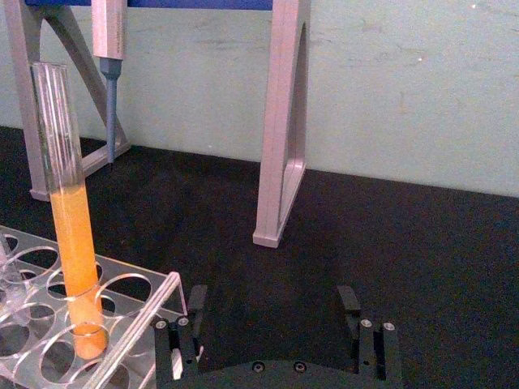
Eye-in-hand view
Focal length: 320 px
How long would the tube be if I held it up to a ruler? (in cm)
17.5 cm
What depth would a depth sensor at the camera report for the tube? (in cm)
18.2 cm
